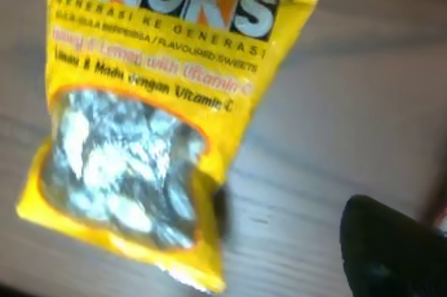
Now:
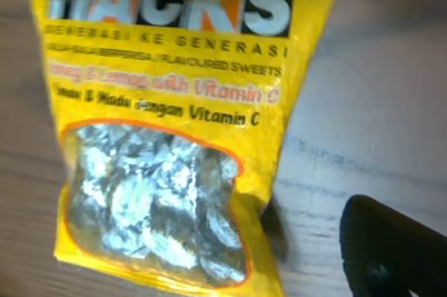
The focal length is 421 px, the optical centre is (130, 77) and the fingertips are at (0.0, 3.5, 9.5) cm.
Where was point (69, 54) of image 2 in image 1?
[73, 24]
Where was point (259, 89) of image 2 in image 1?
[236, 81]
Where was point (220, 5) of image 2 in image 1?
[215, 5]
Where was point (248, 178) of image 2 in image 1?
[212, 158]
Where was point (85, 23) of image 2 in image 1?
[94, 0]
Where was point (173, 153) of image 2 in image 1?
[151, 127]
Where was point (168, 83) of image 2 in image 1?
[160, 63]
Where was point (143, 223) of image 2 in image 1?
[113, 186]
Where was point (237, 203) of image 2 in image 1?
[197, 179]
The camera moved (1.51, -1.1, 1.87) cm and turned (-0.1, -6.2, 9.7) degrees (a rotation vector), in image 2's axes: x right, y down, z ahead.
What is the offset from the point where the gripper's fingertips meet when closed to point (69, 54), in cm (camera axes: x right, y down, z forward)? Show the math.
Same point in image 1: (73, 24)
Lens distortion: small
With the camera's turn undone = (73, 24) rotated by (0.1, 6.2, -9.7) degrees = (111, 30)
Disparity in x = 111 - 69 = 42 px
Pixels from centre = 111 - 130 = -19 px
Depth = (focal length * move right - pixels from centre * move ahead) / disparity = (421 * 1.51 - (-19) * 1.87) / 42 = (635.71 - (-35.53)) / 42 = 671.24 / 42 = 16.0 cm
Right of the camera = (x - centre x) * depth / focal length = (69 - 130) * 16.0 / 421 = -2.3 cm
Down from the camera = (y - centre y) * depth / focal length = (54 - 77) * 16.0 / 421 = -0.9 cm
Offset = (right, down, depth) - fingertips = (-2.3, -0.9, 16.0) - (0.0, 3.5, 9.5) = (-2.3, -4.4, 6.5) cm
Is that point where the fingertips would close? no
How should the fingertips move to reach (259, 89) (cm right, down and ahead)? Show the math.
Same point in image 1: (236, 81)
Lens distortion: small
With the camera's turn undone = (236, 81) rotated by (0.1, 6.2, -9.7) degrees = (285, 58)
Disparity in y = 58 - 89 = -31 px
Pixels from centre = 58 - 77 = -19 px
Depth = (focal length * move down - pixels from centre * move ahead) / disparity = (421 * (-1.1) - (-19) * 1.87) / (-31) = (-463.1 - (-35.53)) / (-31) = -427.57 / (-31) = 13.8 cm
Right of the camera = (x - centre x) * depth / focal length = (259 - 130) * 13.8 / 421 = 4.2 cm
Down from the camera = (y - centre y) * depth / focal length = (89 - 77) * 13.8 / 421 = 0.4 cm
Offset = (right, down, depth) - fingertips = (4.2, 0.4, 13.8) - (0.0, 3.5, 9.5) = (4.2, -3.1, 4.3) cm
Is that point where the fingertips would close? no
